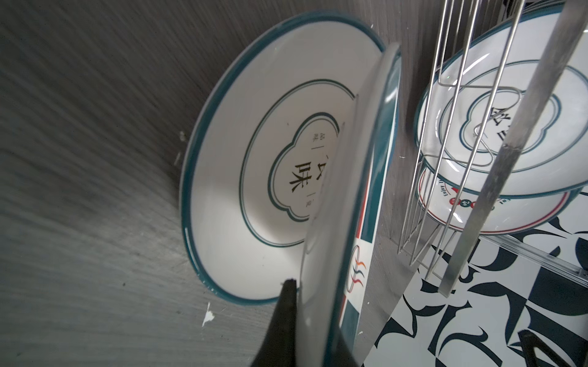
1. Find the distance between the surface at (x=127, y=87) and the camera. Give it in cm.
8 cm
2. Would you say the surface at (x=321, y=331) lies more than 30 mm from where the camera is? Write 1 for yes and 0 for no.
1
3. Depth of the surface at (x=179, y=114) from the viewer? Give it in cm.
10 cm
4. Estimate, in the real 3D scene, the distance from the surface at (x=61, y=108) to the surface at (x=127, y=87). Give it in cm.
2 cm
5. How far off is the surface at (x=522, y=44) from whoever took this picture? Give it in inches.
7 in
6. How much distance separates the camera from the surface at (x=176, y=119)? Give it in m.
0.10 m
